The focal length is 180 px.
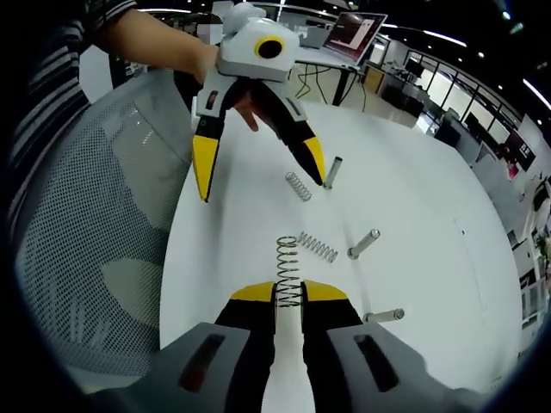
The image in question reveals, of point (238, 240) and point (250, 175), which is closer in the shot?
point (238, 240)

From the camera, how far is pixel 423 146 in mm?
510

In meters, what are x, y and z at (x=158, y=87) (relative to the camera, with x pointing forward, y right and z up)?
(0.208, -0.210, 0.198)

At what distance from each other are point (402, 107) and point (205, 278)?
5.221 meters

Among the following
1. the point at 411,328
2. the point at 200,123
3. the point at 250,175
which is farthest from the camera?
the point at 250,175

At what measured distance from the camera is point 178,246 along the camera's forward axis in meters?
0.190

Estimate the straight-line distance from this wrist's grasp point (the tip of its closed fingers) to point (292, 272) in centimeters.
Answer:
7.1

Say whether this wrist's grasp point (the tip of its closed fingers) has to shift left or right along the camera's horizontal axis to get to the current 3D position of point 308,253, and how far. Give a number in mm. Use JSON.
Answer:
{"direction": "right", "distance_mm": 27}

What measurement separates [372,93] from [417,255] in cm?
485.8

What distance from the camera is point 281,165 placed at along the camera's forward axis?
0.986 ft

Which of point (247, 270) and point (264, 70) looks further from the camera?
point (247, 270)

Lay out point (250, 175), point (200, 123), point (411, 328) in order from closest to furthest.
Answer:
point (200, 123)
point (411, 328)
point (250, 175)

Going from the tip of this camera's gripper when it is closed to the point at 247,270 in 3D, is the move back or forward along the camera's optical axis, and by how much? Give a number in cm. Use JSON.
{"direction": "forward", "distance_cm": 6.3}

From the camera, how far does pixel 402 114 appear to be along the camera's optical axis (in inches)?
128.05

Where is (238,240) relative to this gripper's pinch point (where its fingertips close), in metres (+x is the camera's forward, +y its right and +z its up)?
(0.084, -0.056, 0.019)

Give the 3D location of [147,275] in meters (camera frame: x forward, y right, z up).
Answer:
(0.173, -0.173, -0.092)

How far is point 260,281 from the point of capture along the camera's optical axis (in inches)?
7.19

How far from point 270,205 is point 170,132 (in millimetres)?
217

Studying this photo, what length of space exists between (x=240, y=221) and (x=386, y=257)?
0.678 ft

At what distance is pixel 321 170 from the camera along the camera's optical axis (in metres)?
0.170

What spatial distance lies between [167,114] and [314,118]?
0.352m

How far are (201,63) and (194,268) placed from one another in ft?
0.793

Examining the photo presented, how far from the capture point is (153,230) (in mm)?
205

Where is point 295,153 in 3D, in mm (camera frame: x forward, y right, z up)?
(172, 13, 49)

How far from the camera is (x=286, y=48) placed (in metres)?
0.123

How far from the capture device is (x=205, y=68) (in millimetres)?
152

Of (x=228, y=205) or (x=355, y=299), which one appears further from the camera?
(x=228, y=205)
